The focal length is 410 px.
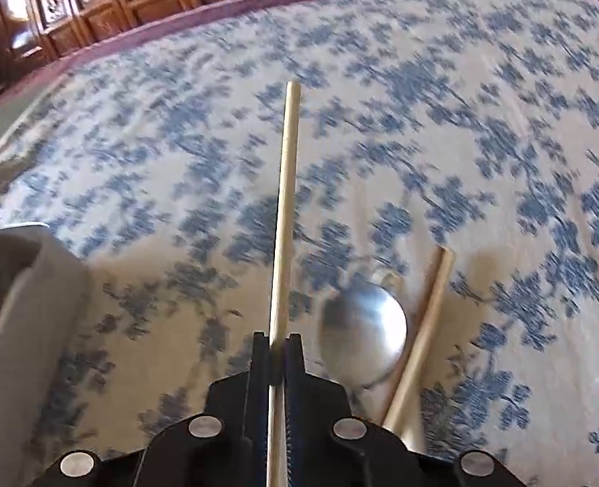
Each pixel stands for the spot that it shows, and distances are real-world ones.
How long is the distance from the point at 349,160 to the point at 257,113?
4.78 inches

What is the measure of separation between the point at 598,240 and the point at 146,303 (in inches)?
11.25

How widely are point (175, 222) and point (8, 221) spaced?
25.2 cm

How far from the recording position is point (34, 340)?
0.214 m

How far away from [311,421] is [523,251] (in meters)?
0.180

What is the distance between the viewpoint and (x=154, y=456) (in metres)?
0.066

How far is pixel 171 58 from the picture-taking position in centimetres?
53.7

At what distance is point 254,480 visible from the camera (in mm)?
65

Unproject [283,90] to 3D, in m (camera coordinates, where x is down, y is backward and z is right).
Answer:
(-0.149, -0.381, -0.014)

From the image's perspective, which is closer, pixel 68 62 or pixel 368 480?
pixel 368 480

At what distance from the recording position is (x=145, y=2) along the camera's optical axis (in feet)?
3.827

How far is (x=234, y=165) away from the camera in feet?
1.052

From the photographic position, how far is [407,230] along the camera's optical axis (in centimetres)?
23.7

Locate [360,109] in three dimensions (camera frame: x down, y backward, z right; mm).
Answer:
(-112, -327, 52)

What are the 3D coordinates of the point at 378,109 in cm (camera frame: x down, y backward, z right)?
(-10.9, -32.1, 6.6)

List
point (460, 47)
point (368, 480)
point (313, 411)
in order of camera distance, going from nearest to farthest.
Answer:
1. point (368, 480)
2. point (313, 411)
3. point (460, 47)

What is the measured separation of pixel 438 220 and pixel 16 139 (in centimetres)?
64.9

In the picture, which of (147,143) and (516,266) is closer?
(516,266)

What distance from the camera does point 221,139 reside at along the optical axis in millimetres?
347

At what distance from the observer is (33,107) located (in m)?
0.626

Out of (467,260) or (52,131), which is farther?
(52,131)

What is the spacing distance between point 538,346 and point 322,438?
148 mm

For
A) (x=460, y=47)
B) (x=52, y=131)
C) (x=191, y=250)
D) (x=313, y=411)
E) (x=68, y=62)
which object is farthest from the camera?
(x=68, y=62)
